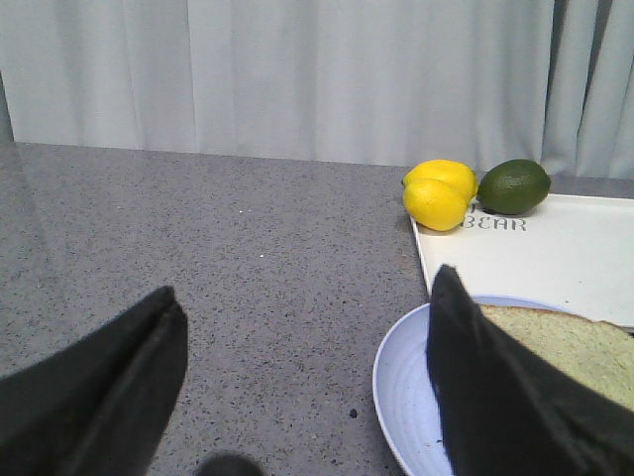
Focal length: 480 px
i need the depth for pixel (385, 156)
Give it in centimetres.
76

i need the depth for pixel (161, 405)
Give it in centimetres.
10

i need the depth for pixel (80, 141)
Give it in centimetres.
77

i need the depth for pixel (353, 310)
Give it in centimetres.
44

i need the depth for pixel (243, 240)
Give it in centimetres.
55

